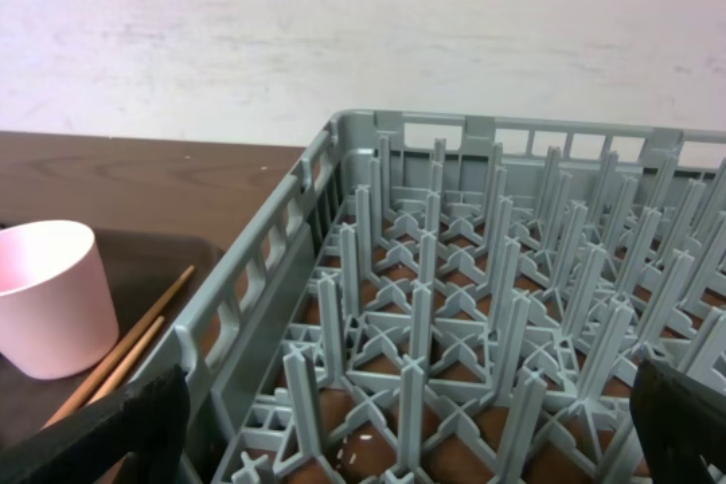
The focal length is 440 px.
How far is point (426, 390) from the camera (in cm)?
27.0
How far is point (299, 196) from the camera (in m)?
0.334
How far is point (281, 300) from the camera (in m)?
0.300
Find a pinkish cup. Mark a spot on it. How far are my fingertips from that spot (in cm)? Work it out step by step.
Where the fingertips would meet: pixel (409, 400), depth ≈ 9.5 cm
Pinkish cup: pixel (51, 327), depth ≈ 25.7 cm
Forward = object depth - fingertip depth = 25.7 - 9.5 = 16.2 cm
Right of the fingertips ≈ -21.3 cm
Down from the fingertips ≈ 1.7 cm
Distance = sqrt(forward^2 + right^2 + down^2) = sqrt(16.2^2 + (-21.3)^2 + 1.7^2) = 26.8 cm
